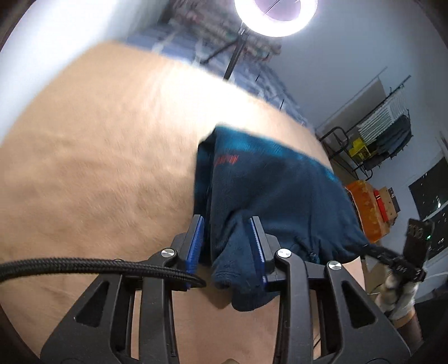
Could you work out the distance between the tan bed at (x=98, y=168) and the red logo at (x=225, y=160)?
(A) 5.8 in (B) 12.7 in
(A) 5.8 in
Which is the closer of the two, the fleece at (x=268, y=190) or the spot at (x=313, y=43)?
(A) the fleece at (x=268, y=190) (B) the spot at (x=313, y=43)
(A) the fleece at (x=268, y=190)
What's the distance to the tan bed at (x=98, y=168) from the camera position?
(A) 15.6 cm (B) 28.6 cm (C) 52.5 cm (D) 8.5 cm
(A) 15.6 cm
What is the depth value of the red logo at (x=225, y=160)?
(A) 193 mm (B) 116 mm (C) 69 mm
(A) 193 mm
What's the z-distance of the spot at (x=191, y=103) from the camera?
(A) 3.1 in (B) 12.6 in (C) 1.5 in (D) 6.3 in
(B) 12.6 in
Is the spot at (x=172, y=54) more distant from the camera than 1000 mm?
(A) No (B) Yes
(A) No
